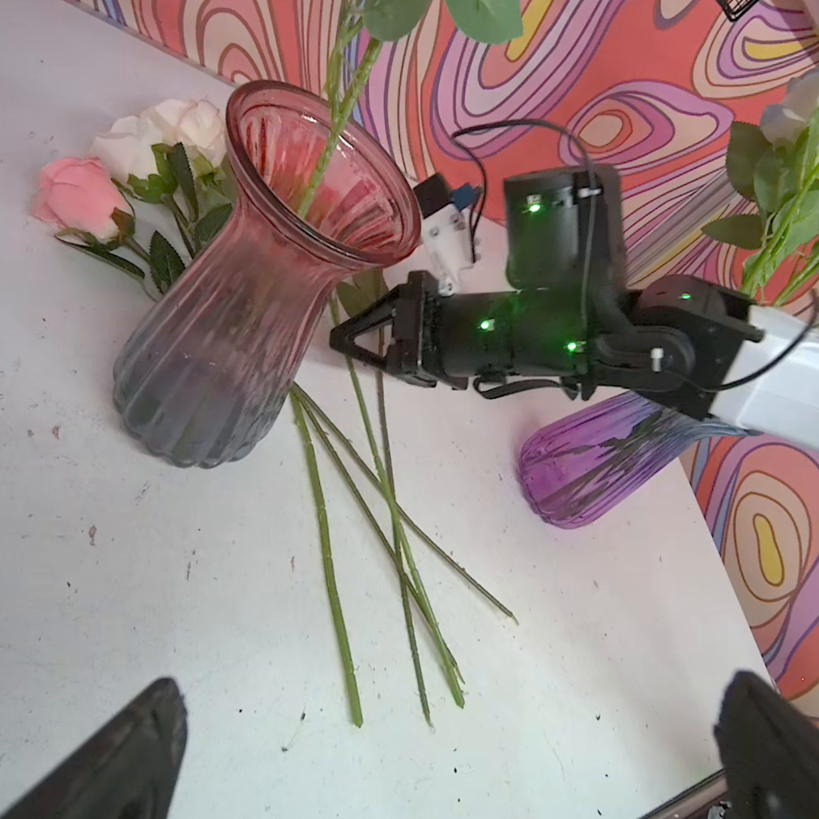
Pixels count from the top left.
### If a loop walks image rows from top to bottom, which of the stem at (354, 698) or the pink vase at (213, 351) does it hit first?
The pink vase

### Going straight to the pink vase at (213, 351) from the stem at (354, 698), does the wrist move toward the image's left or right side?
Left

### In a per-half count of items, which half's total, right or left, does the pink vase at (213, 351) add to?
Left

